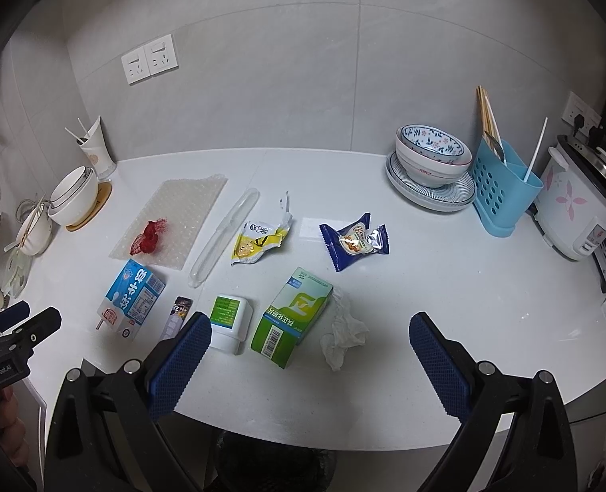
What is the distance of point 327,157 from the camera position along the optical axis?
51.2cm

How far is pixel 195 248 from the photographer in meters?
0.378

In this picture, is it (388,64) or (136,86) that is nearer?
(388,64)

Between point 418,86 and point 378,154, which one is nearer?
point 418,86

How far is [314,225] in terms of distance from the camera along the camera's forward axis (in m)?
0.393

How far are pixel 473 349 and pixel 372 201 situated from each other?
297 mm

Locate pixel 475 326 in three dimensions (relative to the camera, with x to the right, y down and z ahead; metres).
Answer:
(0.242, 0.113, 0.270)

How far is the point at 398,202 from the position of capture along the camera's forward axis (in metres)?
0.419

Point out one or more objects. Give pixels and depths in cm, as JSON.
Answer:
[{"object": "white counter", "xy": [446, 291], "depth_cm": 30.8}, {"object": "green carton", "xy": [293, 317], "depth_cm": 25.5}, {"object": "small white-and-green box", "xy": [231, 321], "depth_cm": 26.0}, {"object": "crumpled tissue", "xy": [342, 333], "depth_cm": 27.1}]

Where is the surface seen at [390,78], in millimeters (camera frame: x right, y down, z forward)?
(162, -318, 368)

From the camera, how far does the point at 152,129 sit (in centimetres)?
51.9

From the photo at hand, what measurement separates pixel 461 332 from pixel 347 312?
0.171m

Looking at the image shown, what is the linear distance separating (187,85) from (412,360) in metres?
0.657

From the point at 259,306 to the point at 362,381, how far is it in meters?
0.160

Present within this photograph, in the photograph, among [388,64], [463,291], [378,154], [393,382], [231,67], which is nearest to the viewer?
[393,382]

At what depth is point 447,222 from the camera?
0.387 metres

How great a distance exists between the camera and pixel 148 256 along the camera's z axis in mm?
371

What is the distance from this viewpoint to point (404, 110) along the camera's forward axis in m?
0.413
